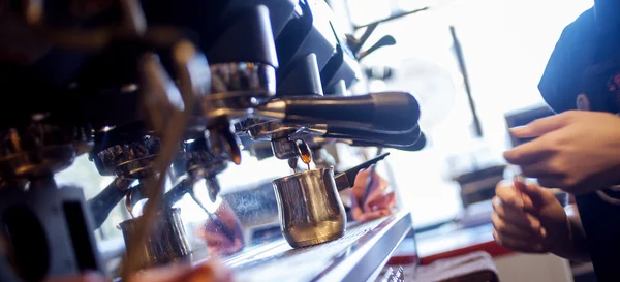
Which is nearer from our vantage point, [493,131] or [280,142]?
[280,142]

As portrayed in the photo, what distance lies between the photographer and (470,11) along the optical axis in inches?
118

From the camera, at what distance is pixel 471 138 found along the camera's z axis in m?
2.99

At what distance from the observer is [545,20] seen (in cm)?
280

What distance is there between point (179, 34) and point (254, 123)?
313 millimetres

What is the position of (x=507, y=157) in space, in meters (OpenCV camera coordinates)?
(0.29, 0.02, 0.85)

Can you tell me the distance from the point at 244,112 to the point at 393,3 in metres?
2.70

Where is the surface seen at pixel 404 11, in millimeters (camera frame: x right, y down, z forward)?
(489, -668, 3053)

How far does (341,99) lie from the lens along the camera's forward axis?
59 cm

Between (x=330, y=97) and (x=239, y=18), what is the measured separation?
0.43ft

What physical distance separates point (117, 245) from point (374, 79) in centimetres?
176

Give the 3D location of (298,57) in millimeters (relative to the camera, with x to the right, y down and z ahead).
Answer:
(-16, -111, 780)

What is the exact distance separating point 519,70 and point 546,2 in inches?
13.5

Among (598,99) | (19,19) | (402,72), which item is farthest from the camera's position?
(402,72)

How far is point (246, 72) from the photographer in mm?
504

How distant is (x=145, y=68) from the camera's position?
38 centimetres

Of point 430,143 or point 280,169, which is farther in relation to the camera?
point 430,143

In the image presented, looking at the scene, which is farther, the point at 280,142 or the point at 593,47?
the point at 593,47

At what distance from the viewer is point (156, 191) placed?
0.34m

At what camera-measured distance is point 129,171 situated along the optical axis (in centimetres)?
60

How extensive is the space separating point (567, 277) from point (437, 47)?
57.6 inches

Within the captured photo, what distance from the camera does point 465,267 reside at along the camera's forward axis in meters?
1.36

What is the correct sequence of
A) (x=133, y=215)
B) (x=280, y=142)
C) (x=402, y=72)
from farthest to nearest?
(x=402, y=72) → (x=280, y=142) → (x=133, y=215)
